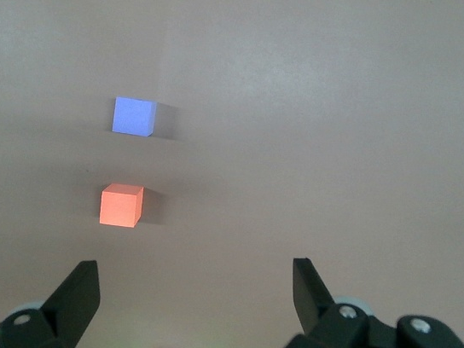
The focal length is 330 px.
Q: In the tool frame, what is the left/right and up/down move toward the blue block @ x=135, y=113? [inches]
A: To center the blue block @ x=135, y=113 on the tool axis, the gripper moves 4.9 inches left and 2.6 inches up.
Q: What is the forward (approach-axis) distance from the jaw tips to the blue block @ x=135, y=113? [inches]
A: Something like 15.9 inches.
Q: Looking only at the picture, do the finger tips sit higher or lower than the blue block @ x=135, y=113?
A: The finger tips are lower in the picture.
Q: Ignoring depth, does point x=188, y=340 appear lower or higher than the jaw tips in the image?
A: Point x=188, y=340 is lower in the image.
